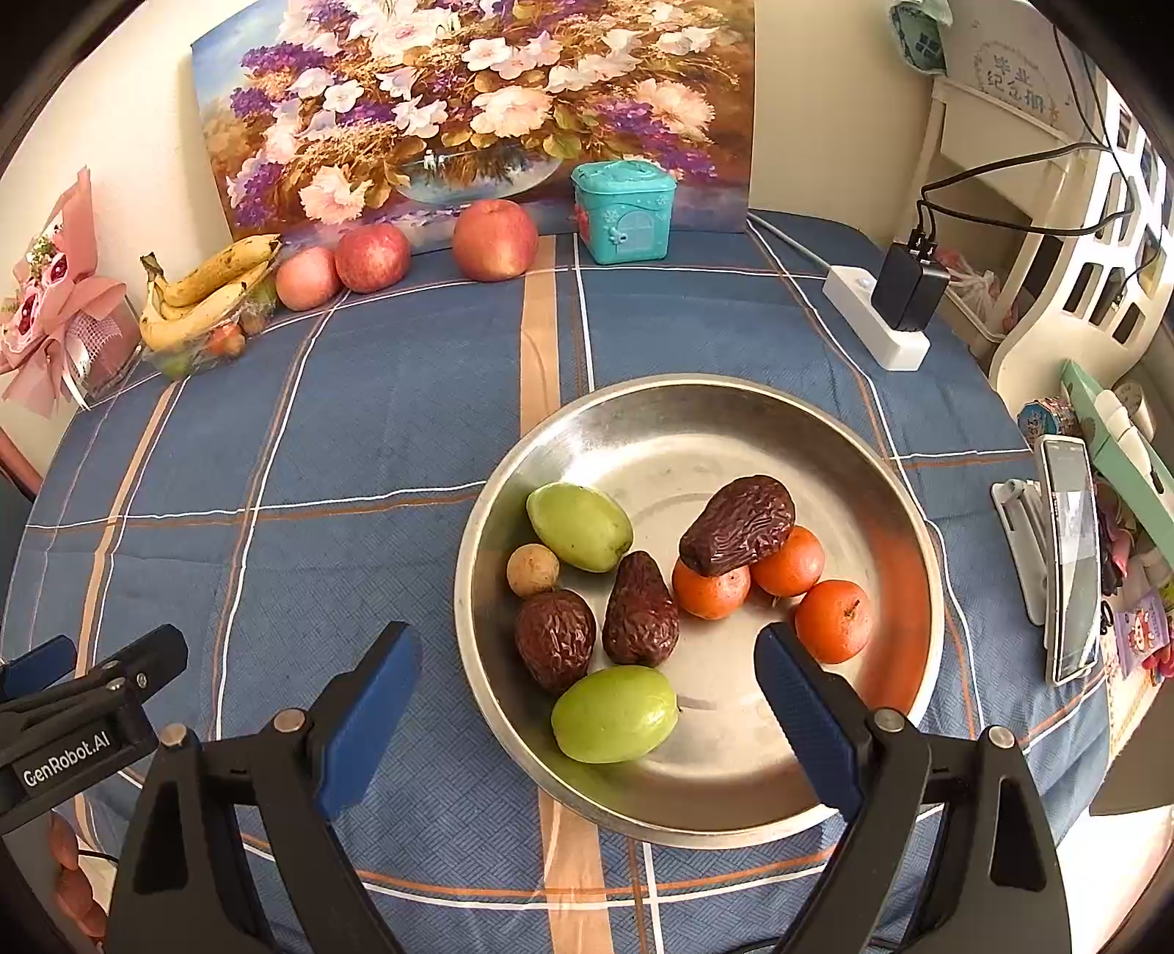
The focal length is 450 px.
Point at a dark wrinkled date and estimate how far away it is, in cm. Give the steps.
Pixel: (743, 525)
Opposite edges: (717, 492), (753, 562)
Span in the image = √((753 − 717)² + (562 − 492)²) = 79 px
Real span ≈ 3.2 cm
Depth = focal length × real span ÷ span in the image = 450 × 3.2 ÷ 79 = 18.2 cm
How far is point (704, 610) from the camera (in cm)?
18.5
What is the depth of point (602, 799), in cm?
14.0
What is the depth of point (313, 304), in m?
0.362
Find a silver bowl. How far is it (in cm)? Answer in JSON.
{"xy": [662, 442], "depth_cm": 25.1}
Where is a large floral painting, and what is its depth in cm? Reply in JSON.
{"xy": [409, 144], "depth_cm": 30.9}
